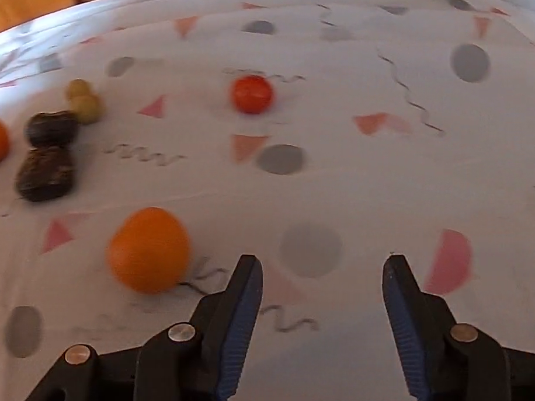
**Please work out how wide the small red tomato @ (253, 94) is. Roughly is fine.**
around 3 centimetres

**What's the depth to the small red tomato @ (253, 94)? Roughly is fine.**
around 24 centimetres

